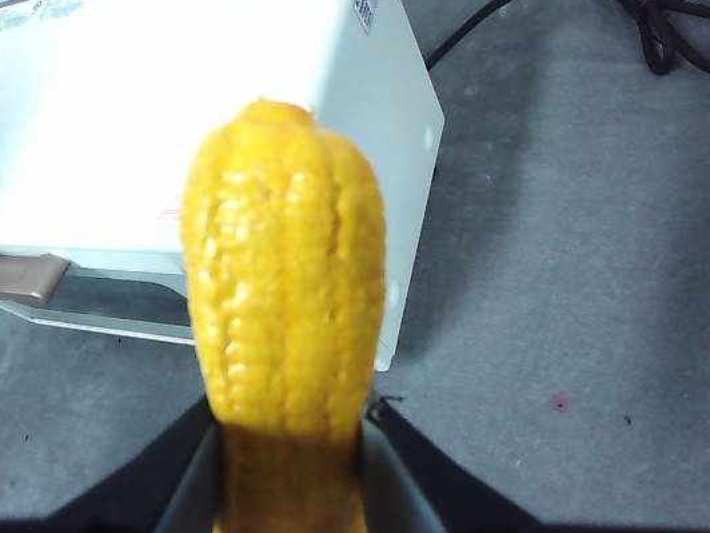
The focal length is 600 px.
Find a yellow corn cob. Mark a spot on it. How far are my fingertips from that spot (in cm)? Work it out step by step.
Where the fingertips would meet: pixel (293, 408), depth ≈ 13.4 cm
Yellow corn cob: pixel (280, 207), depth ≈ 9.6 cm
Forward = object depth - fingertip depth = 9.6 - 13.4 = -3.8 cm
Right of the fingertips ≈ -0.2 cm
Down from the fingertips ≈ -3.9 cm
Distance = √(forward² + right² + down²) = √((-3.8)² + (-0.2)² + (-3.9)²) = 5.4 cm
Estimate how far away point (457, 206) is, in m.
0.461
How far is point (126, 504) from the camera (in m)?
0.083
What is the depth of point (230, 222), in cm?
9.7
